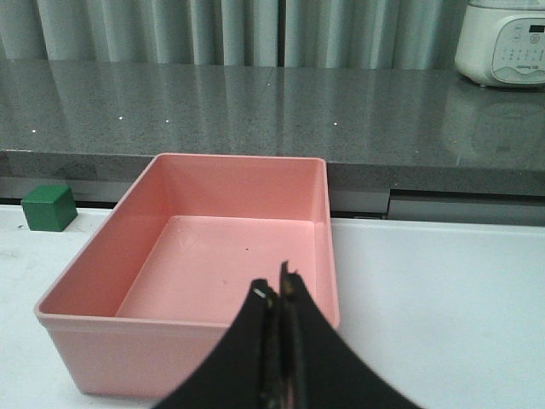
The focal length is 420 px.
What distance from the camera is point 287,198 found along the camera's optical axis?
60.9 cm

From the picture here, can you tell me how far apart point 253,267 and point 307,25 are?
31.71 inches

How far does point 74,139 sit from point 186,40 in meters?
0.622

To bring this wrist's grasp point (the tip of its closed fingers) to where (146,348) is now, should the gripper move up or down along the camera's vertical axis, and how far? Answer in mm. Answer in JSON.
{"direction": "down", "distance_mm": 91}

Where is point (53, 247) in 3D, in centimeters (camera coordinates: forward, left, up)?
(57.6, 29.5, -7.2)

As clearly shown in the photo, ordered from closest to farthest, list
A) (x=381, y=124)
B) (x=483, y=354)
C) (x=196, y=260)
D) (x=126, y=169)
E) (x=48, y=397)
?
(x=48, y=397) < (x=483, y=354) < (x=196, y=260) < (x=126, y=169) < (x=381, y=124)

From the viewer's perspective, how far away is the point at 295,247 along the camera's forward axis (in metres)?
0.568

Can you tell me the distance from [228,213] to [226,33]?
0.684 metres

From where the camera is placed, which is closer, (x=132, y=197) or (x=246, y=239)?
(x=132, y=197)

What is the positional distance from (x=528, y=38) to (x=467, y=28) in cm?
13.2

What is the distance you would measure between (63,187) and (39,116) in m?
0.218

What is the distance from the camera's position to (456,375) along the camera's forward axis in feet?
1.312

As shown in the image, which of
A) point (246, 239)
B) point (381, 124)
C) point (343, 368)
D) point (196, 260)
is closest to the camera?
point (343, 368)

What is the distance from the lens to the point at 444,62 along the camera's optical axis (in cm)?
112.7

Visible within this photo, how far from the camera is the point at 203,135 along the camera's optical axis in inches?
27.07

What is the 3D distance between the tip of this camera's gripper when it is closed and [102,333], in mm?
265

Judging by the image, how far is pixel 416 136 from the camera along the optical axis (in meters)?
0.686

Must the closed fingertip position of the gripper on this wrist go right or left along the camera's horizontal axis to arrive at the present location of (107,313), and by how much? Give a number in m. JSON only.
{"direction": "left", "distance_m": 0.173}

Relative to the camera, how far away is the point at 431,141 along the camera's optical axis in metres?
0.664

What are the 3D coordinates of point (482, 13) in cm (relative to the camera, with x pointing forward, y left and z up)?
(88.3, -44.4, 37.9)

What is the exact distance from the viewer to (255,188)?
1.984 ft

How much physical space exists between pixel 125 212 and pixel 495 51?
798mm

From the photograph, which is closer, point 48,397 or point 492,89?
point 48,397

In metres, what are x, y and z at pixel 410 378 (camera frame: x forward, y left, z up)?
(0.396, -0.132, -0.172)

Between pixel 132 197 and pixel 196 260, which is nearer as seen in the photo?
pixel 132 197

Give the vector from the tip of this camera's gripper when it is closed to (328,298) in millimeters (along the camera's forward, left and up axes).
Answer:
(252, -48, -59)

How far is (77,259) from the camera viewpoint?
389 millimetres
